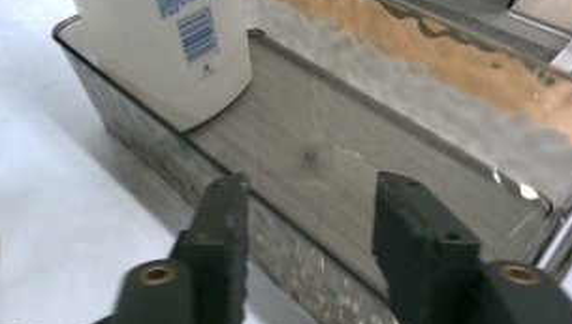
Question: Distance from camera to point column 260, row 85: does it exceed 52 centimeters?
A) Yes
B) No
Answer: B

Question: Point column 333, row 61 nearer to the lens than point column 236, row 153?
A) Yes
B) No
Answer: B

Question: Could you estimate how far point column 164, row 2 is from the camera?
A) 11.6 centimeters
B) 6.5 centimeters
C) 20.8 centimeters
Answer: C

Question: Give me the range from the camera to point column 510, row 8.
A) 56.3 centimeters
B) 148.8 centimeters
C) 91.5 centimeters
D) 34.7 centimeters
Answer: B

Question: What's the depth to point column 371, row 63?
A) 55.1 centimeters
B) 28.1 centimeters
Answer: B

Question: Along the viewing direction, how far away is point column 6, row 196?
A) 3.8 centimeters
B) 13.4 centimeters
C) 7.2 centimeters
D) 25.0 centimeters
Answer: D

